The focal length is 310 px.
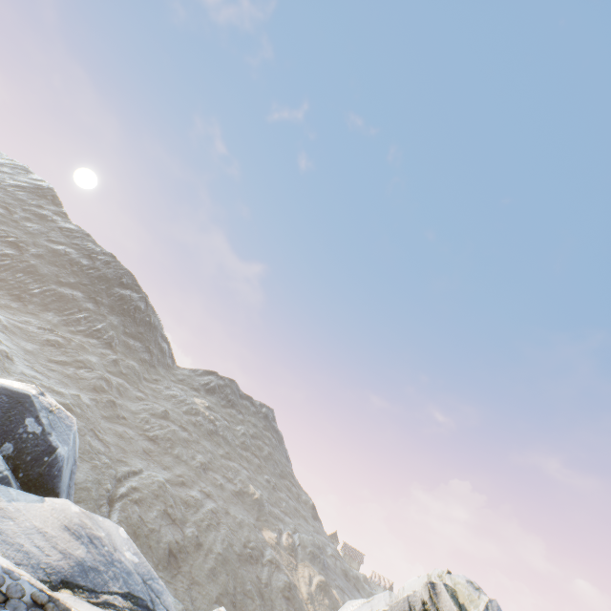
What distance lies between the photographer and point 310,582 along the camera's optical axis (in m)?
45.7

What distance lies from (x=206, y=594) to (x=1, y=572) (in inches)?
1187

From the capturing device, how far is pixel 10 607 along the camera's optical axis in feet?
19.5

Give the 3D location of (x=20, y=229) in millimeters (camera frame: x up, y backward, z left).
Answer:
(17701, -71250, 66463)

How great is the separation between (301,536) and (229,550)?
2764 cm

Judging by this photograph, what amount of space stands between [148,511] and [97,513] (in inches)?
281

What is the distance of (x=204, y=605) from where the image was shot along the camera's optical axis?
26328 millimetres

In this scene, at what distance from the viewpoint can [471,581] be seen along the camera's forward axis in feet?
25.1

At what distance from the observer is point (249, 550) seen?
40281 millimetres

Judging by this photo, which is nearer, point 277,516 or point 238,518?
point 238,518

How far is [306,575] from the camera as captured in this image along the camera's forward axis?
46.8 metres

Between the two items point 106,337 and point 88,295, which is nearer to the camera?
point 106,337

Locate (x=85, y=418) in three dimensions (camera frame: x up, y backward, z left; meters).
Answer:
(-13.64, -36.84, 26.54)

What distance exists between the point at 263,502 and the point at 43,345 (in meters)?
48.4

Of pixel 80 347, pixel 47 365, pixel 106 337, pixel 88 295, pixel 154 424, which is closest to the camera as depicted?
pixel 47 365

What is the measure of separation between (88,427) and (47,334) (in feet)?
92.6

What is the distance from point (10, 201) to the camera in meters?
75.6

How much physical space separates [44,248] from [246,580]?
265 feet

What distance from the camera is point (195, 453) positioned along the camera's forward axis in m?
54.7

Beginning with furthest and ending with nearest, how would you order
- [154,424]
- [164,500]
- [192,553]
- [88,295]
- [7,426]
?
[88,295]
[154,424]
[164,500]
[192,553]
[7,426]

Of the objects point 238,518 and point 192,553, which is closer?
point 192,553

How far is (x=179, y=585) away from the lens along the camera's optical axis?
2606 centimetres

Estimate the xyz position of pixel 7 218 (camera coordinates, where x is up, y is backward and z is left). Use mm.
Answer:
(20069, -70188, 68542)
